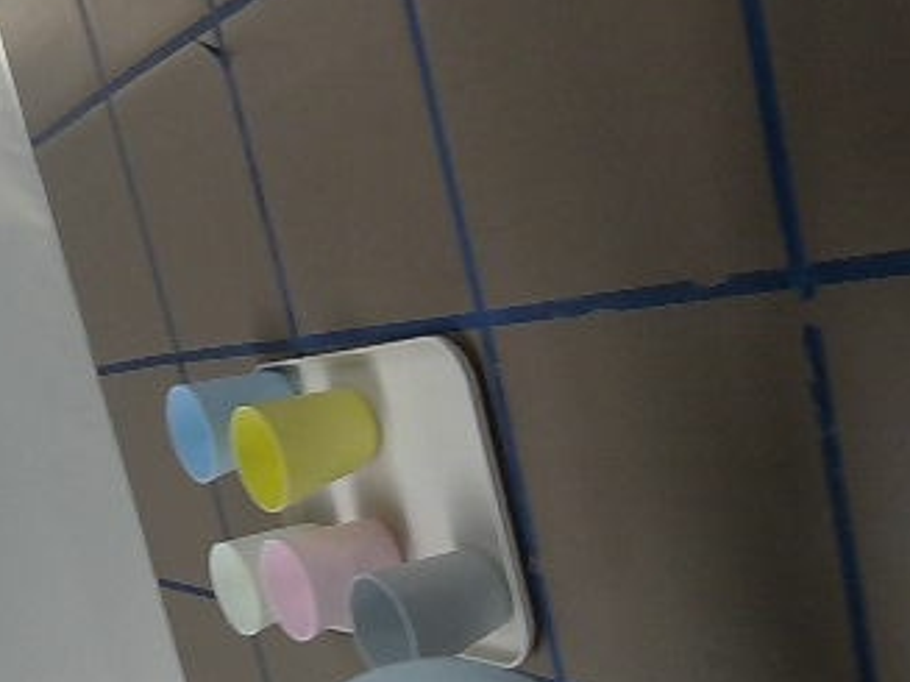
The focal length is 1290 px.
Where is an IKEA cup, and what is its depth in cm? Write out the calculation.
Location: (304, 441)
Opposite edges: (239, 469), (369, 404)
Span in pixels = √((369 − 239)² + (469 − 404)²) = 145 px
Real span ≈ 10.1 cm
Distance from the camera = focal length × real span ÷ span in pixels = 1290 × 10.1 ÷ 145 = 89.9 cm
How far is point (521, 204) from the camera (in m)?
0.70
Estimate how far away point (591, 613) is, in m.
0.77
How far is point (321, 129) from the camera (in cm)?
84.8
